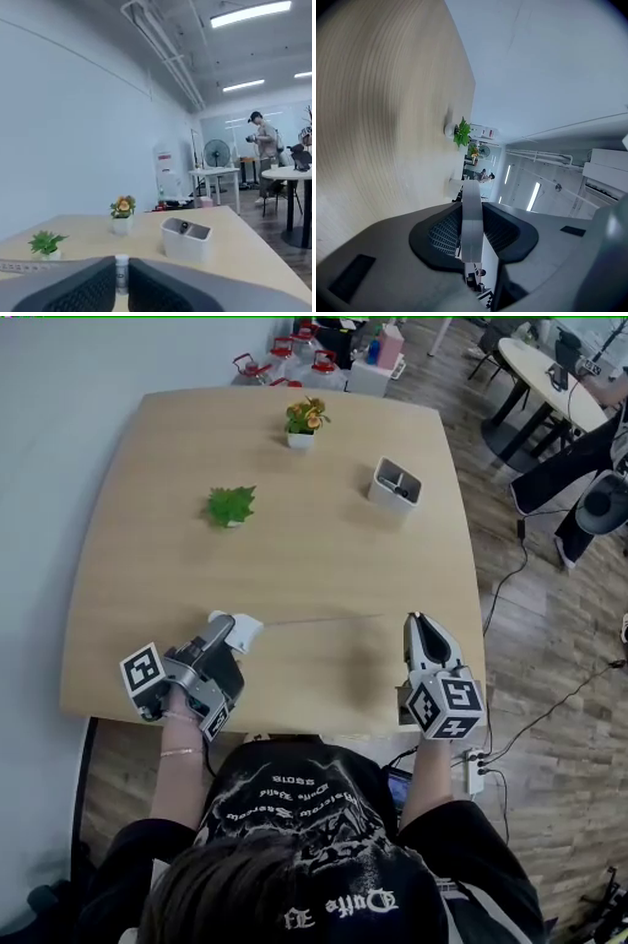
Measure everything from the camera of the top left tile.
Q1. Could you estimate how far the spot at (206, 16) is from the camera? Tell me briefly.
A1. Looks like 3.07 m.

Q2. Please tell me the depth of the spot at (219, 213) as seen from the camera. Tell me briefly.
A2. That's 0.75 m.

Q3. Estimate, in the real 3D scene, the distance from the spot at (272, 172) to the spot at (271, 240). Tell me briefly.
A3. Around 0.81 m, point to point.

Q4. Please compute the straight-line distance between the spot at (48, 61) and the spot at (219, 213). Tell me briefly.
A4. Looks like 1.57 m.

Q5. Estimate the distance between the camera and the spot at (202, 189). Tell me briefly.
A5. Around 4.67 m.

